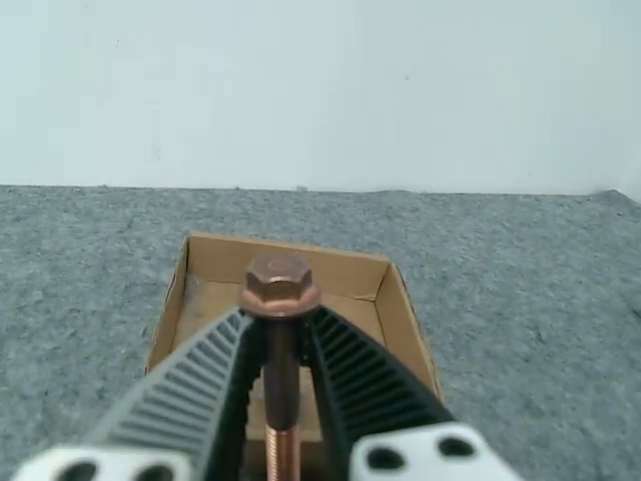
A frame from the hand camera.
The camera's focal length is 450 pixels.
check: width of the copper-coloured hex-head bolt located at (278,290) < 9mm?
no

